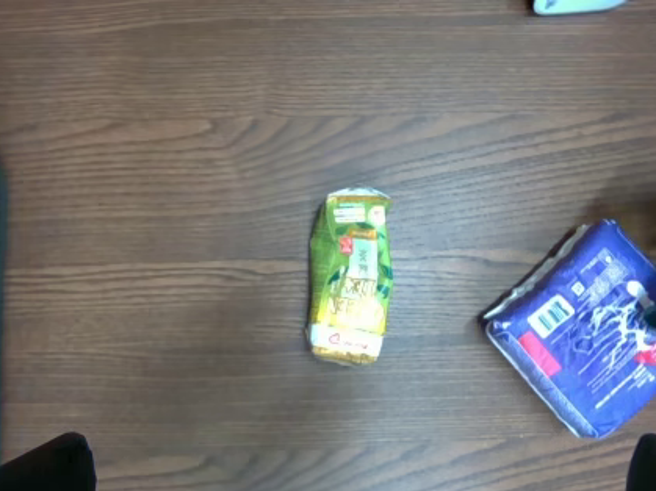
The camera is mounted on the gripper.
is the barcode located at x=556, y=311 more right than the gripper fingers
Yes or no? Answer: yes
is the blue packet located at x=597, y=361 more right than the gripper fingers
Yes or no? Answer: yes
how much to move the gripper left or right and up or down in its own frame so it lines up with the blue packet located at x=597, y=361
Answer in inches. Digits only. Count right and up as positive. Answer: 7.3, -5.8
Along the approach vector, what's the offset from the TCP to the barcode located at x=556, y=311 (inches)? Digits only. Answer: 10.3
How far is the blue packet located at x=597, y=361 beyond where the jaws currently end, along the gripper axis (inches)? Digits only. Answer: 9.6
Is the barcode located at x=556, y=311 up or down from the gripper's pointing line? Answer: down
